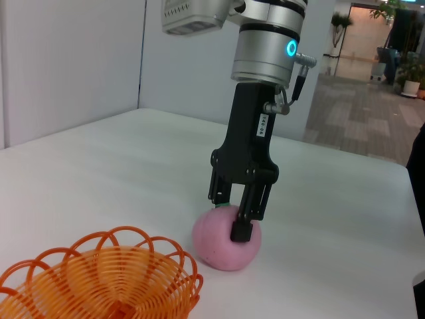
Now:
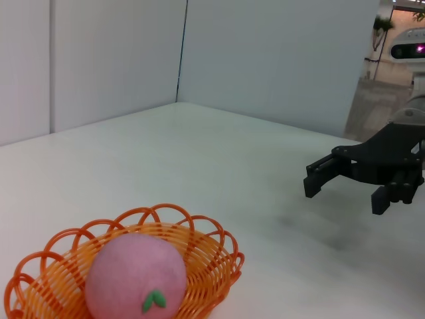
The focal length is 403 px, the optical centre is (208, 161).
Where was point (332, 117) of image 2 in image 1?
[292, 120]
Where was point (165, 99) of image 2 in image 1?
[126, 105]
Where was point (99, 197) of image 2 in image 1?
[57, 216]
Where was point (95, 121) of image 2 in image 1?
[53, 132]
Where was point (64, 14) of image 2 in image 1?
[16, 25]
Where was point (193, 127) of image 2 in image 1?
[155, 135]
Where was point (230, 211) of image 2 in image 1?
[192, 224]
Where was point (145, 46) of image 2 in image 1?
[103, 54]
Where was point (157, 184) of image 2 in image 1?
[117, 199]
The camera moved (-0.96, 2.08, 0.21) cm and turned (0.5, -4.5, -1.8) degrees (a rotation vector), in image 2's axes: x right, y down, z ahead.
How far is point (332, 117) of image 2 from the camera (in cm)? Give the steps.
Match in image 1: (292, 120)
Lens distortion: small
With the camera's turn undone = (292, 120) rotated by (-0.5, 4.5, 1.8) degrees = (327, 126)
Shift in y = 126 - 117 = 9 px, too small to triangulate
Depth ~ 88.9 cm
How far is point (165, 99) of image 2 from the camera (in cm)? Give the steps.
Match in image 1: (126, 105)
Lens distortion: small
With the camera's turn undone = (126, 105) rotated by (-0.5, 4.5, 1.8) degrees = (160, 107)
Shift in y = 107 - 99 = 8 px, too small to triangulate
Depth ~ 93.7 cm
